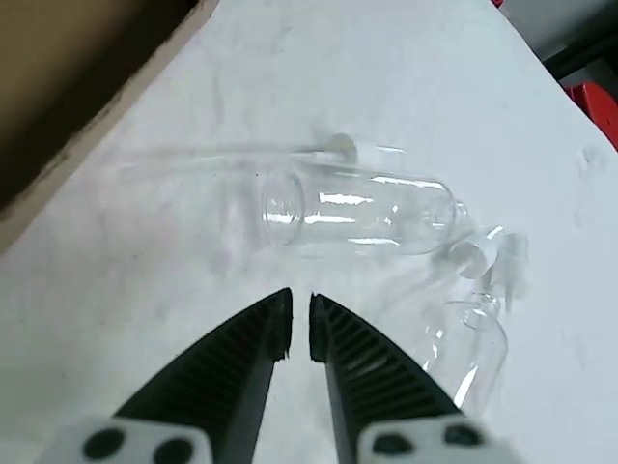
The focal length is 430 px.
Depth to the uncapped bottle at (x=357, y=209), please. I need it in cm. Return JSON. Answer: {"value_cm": 23.0}
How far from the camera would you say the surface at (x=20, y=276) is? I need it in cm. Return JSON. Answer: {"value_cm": 14.0}
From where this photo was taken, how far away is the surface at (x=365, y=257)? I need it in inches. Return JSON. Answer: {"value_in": 8.9}
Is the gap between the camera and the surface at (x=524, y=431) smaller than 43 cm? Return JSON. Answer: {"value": true}
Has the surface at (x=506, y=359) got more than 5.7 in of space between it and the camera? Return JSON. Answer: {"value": true}
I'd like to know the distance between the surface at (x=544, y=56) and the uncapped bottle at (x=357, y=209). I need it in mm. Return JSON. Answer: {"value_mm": 2270}
